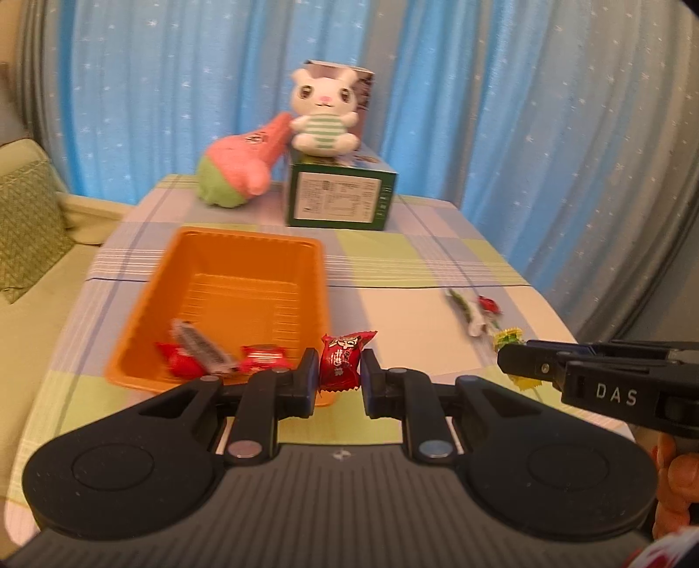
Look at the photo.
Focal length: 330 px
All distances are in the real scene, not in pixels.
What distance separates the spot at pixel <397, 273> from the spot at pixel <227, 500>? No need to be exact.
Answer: roughly 0.53 m
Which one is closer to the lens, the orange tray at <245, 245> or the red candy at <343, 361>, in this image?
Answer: the red candy
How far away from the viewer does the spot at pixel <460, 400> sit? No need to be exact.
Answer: roughly 0.09 m
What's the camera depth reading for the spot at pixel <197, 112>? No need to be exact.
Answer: roughly 0.83 m
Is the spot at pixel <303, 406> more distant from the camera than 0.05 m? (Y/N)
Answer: Y
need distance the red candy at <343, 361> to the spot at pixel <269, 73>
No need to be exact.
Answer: roughly 0.92 m
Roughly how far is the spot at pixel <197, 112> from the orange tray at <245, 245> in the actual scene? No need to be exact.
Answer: roughly 0.66 m
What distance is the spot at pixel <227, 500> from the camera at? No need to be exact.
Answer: roughly 0.04 m
